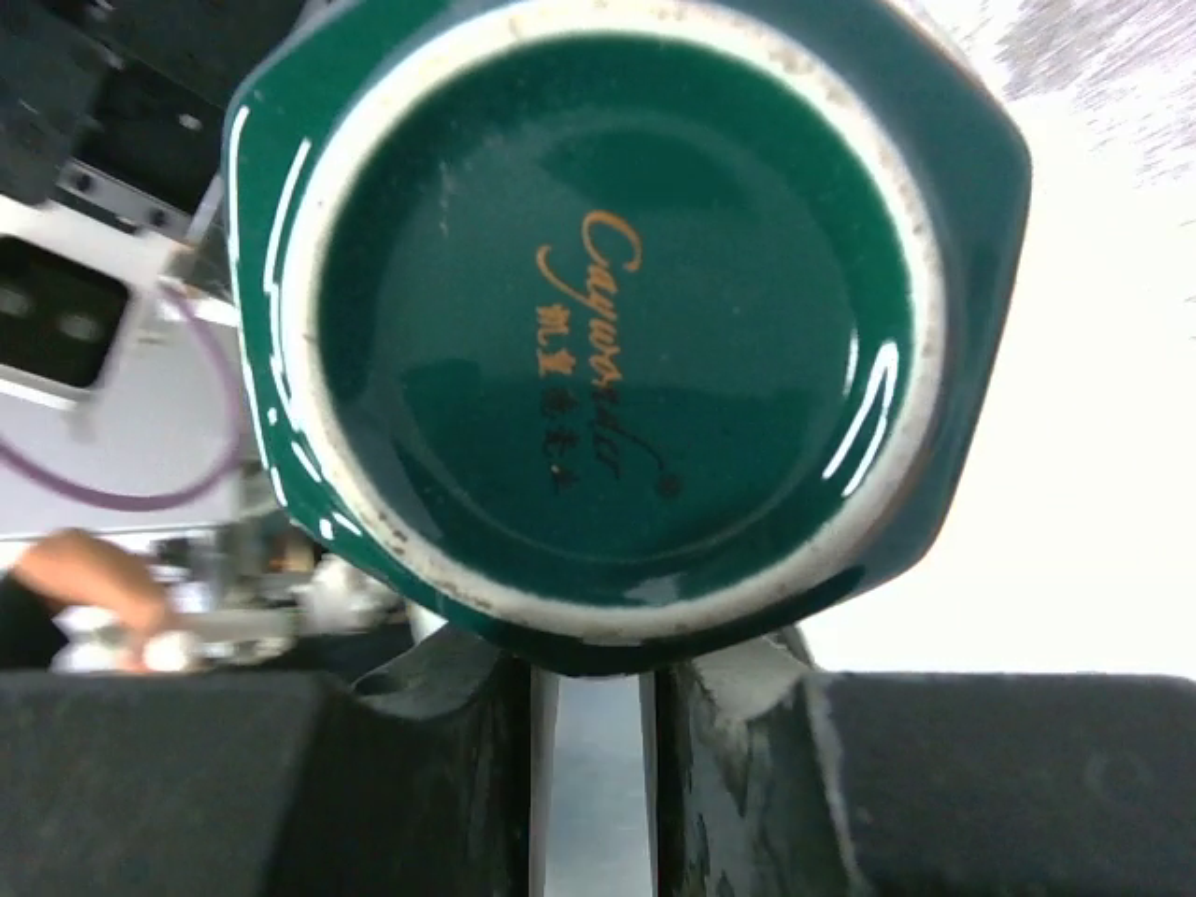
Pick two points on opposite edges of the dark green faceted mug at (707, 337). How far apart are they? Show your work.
Physical size: about 8.6 cm
Edges: (243, 337), (998, 337)
Apparent size = 998 - 243 = 755 px
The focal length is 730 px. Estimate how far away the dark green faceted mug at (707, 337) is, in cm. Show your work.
Depth = focal length * physical size / apparent size = 730 * 8.6 / 755 = 8.3 cm
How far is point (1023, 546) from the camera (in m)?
0.34
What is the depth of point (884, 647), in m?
0.40
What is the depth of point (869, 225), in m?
0.08
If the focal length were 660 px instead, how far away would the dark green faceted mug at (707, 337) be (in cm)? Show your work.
Depth = focal length * physical size / apparent size = 660 * 8.6 / 755 = 7.5 cm
